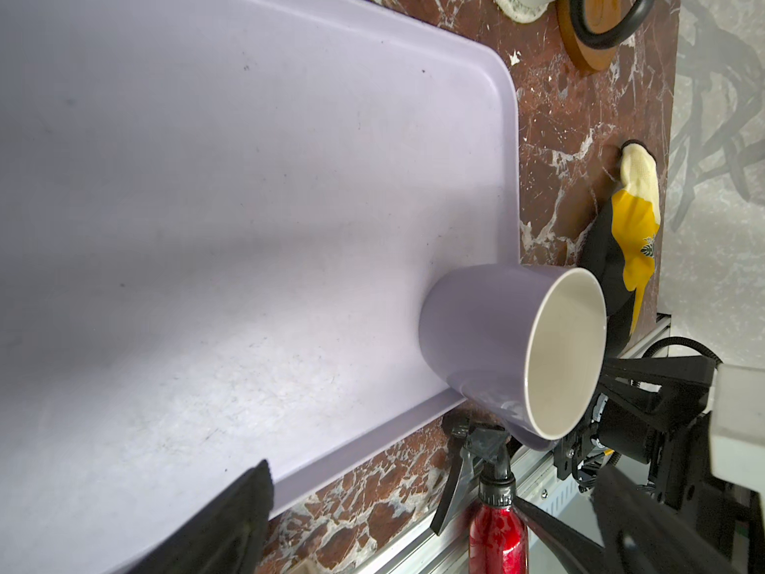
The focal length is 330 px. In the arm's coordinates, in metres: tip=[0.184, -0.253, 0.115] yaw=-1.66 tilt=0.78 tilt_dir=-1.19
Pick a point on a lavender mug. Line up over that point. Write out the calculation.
Lavender mug: at (510, 322)
Where the gripper would land: (293, 379)
Offset right in the picture ≈ 0.079 m
Offset up in the picture ≈ 0.028 m
Picture right, in the arm's axes = (cos(yaw), sin(yaw)) = (cos(-1.66), sin(-1.66)) = (-0.089, -0.996)
Picture up, in the arm's axes = (-sin(yaw), cos(yaw)) = (0.996, -0.089)
Move = offset right × picture right + offset up × picture up = 0.079 × (-0.089, -0.996) + 0.028 × (0.996, -0.089) = (0.021, -0.081) m
Target = tip + move = (0.184, -0.253) + (0.021, -0.081) = (0.205, -0.334) m
Length of the move = √(0.021² + (-0.081)²) = 0.084 m
Lined up before the move (within 0.02 m)? 0.084 ≥ 0.02, so no
